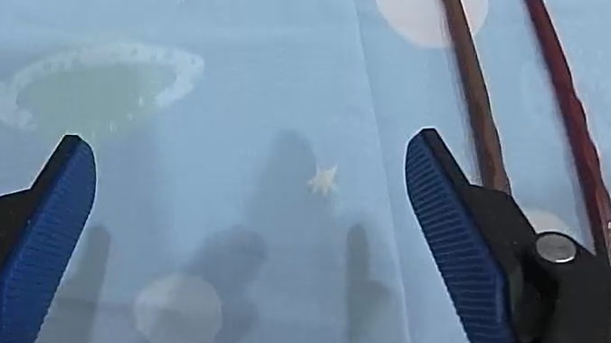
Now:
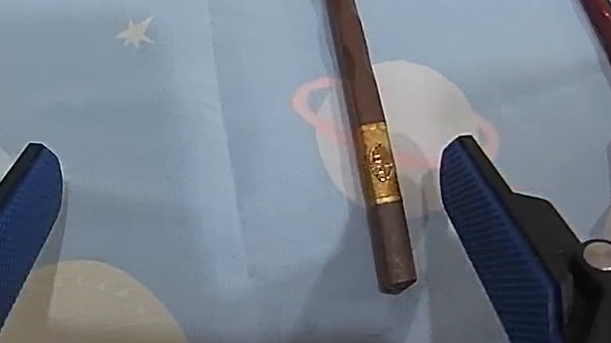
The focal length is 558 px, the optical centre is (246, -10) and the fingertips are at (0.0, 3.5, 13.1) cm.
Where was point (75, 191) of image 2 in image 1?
[265, 318]
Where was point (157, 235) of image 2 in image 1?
out of view
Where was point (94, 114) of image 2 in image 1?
[284, 252]
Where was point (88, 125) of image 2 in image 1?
[278, 261]
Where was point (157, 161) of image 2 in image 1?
[334, 294]
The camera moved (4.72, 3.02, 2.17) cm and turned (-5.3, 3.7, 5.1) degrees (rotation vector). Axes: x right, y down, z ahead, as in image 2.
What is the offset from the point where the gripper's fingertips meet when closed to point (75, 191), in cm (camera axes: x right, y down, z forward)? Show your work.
Match in image 1: (265, 318)
Lens distortion: too large to triangulate
Estimated depth ≈ 12.3 cm
Right of the camera ≈ -4.1 cm
Down from the camera ≈ 4.8 cm
From the fingertips = (right, down, depth) - fingertips = (-4.1, 4.8, 12.3) - (0.0, 3.5, 13.1) = (-4.1, 1.3, -0.8) cm
Is that point where the fingertips would close? maybe
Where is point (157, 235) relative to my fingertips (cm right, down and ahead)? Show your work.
Match in image 1: out of view, so can't triangulate
Estimated depth ≈ 11.7 cm
Right of the camera ≈ -2.0 cm
Down from the camera ≈ 5.6 cm
From the fingertips = (right, down, depth) - fingertips = (-2.0, 5.6, 11.7) - (0.0, 3.5, 13.1) = (-2.0, 2.1, -1.4) cm
Is that point where the fingertips would close? maybe
